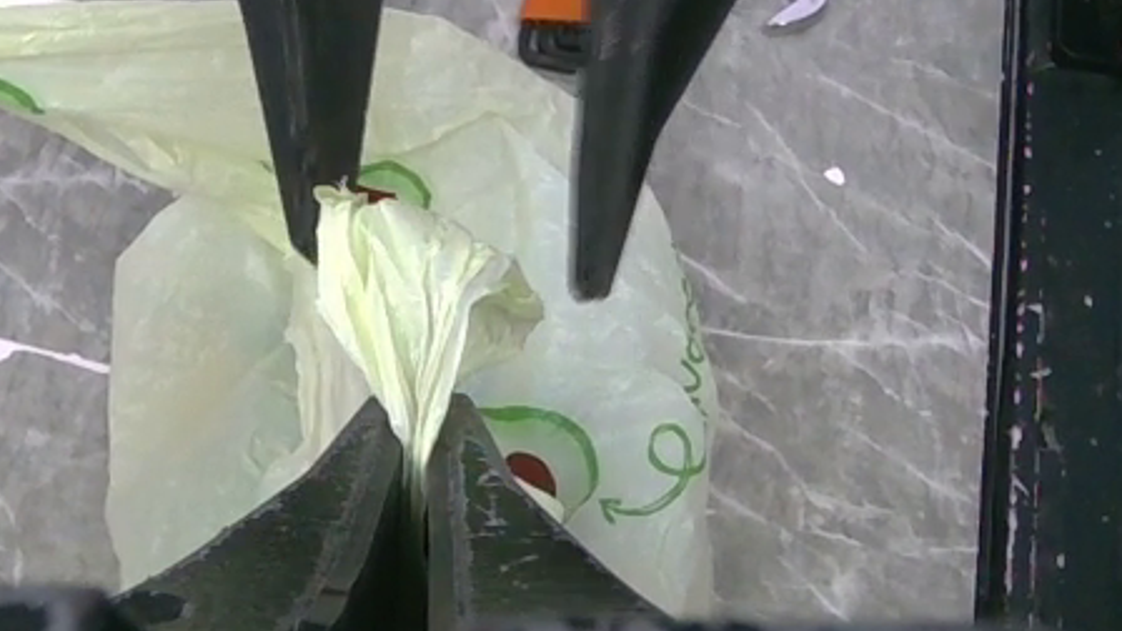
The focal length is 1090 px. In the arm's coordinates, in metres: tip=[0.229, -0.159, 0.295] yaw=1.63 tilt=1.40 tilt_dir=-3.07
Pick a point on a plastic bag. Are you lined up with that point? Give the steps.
Plastic bag: at (164, 98)
Spot straight below the gripper: (424, 413)
Offset right in the picture ≈ -0.058 m
Offset up in the picture ≈ 0.081 m
Picture right, in the arm's axes = (cos(yaw), sin(yaw)) = (cos(1.63), sin(1.63)) = (-0.059, 0.998)
Picture up, in the arm's axes = (-sin(yaw), cos(yaw)) = (-0.998, -0.059)
Move = offset right * picture right + offset up * picture up = -0.058 * (-0.059, 0.998) + 0.081 * (-0.998, -0.059) = (-0.077, -0.063) m
New position = tip + move = (0.229, -0.159) + (-0.077, -0.063) = (0.152, -0.222) m
Distance to move = sqrt((-0.077)^2 + (-0.063)^2) = 0.099 m
Lined up (within 0.02 m)? 0.099 >= 0.02, so no
